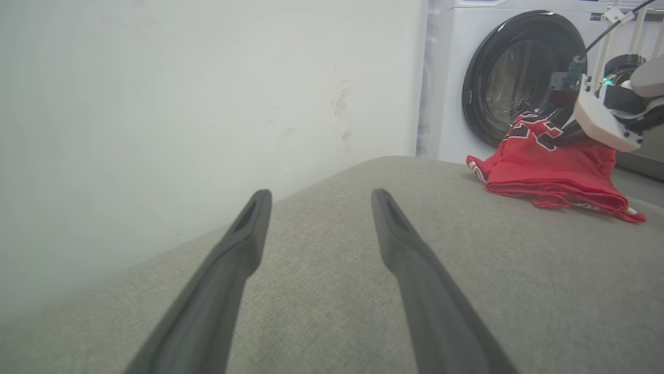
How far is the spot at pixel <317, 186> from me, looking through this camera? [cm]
Depth: 43.1cm.
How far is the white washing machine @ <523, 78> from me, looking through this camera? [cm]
Depth: 89.2cm.
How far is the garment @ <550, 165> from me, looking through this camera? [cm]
Depth: 33.7cm.
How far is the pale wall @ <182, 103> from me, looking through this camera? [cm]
Depth: 39.5cm.
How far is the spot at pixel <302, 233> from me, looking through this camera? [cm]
Depth: 27.8cm.
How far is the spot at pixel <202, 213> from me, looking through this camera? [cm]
Depth: 44.9cm.
